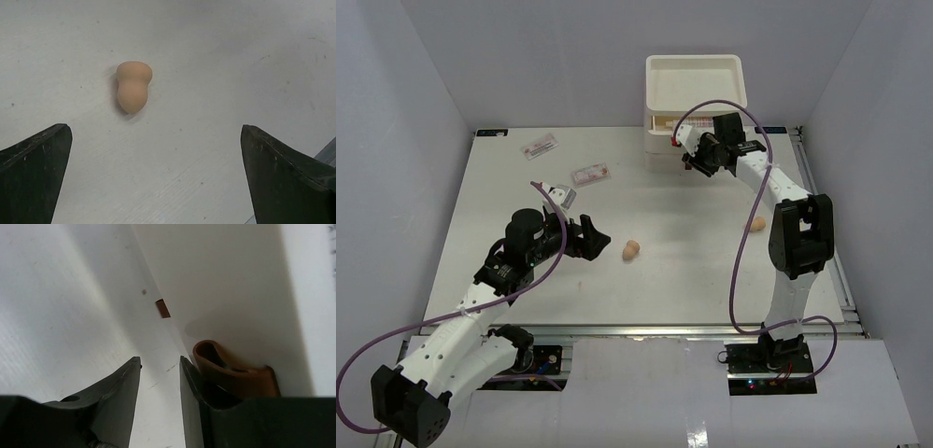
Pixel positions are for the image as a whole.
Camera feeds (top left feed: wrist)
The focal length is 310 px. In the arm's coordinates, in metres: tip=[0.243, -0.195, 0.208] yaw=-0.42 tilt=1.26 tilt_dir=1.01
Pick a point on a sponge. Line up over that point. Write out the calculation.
Sponge: pixel (132, 85)
Where the gripper would land: (85, 171)
Error right in the picture: about 0.034 m
Error up in the picture: about 0.086 m
Picture right, in the arm's axes = (cos(yaw), sin(yaw)) = (cos(-0.42), sin(-0.42)) = (0.913, -0.408)
Picture up, in the arm's axes = (-sin(yaw), cos(yaw)) = (0.408, 0.913)
Move = error right * picture right + error up * picture up = 0.034 * (0.913, -0.408) + 0.086 * (0.408, 0.913) = (0.066, 0.065) m
Goal = tip + move = (0.243, -0.195) + (0.066, 0.065) = (0.309, -0.130) m
Distance to move = sqrt(0.066^2 + 0.065^2) = 0.093 m
Lined up to begin with (within 0.02 m)? 0.093 >= 0.02, so no
